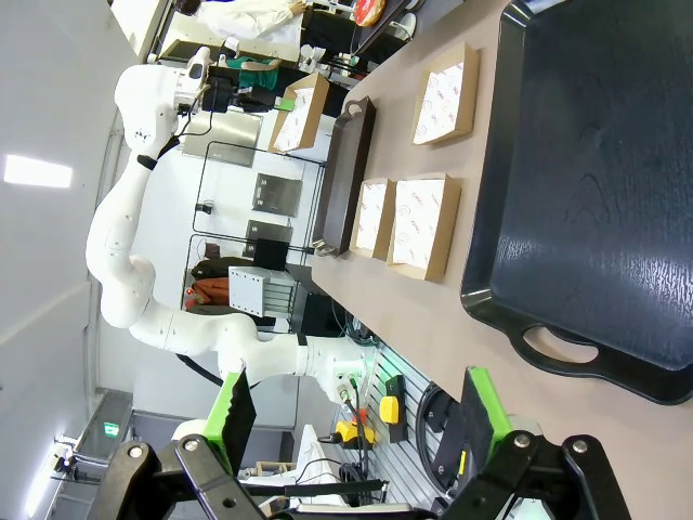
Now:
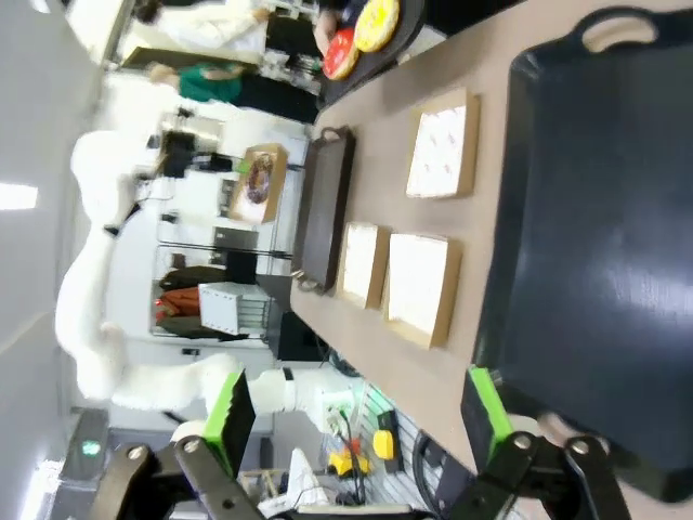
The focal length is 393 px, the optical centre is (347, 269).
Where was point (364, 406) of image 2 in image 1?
[374, 376]
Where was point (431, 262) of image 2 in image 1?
[431, 199]
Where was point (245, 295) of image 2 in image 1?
[273, 278]
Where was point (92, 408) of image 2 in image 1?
[117, 390]
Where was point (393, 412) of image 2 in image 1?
[400, 376]
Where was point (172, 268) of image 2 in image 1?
[206, 257]
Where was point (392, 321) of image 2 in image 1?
[395, 264]
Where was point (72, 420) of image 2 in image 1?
[95, 399]
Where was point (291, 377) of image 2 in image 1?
[305, 343]
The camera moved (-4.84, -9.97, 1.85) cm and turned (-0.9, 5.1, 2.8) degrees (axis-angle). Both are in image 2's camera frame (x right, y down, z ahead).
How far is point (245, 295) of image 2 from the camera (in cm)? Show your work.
Match in image 1: (273, 278)
Lens distortion: small
With the camera's turn undone = (273, 278) rotated by (0.9, -5.1, -2.8) degrees = (236, 276)
Disparity in y = 276 - 295 = -19 px
Pixels from centre = 276 - 269 = 7 px
Depth = (focal length × move down - pixels from centre × move ahead) / disparity = (393 × (-9.97) - 7 × 1.85) / (-19) = (-3918.21 - 12.95) / (-19) = -3931.16 / (-19) = 206.9 cm
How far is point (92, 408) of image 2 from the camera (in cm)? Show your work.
Match in image 1: (117, 390)
Lens distortion: too large to triangulate
Depth ≈ 386.8 cm
